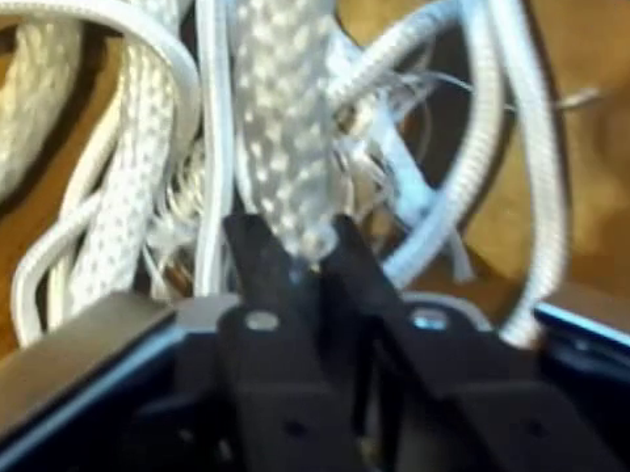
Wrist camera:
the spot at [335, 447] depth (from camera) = 9.8 cm.
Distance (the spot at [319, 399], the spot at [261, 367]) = 1.1 cm.
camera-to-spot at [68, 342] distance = 11.9 cm.
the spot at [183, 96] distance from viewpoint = 22.0 cm.
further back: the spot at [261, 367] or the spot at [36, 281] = The spot at [36, 281].
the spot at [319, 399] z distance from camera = 10.7 cm.
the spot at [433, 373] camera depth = 12.1 cm.
